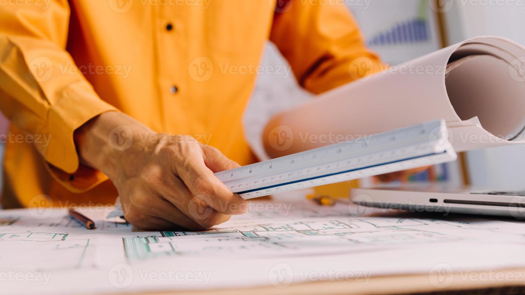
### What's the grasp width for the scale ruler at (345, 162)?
Roughly 2.8 centimeters

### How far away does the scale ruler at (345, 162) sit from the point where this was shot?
Roughly 36.5 centimeters

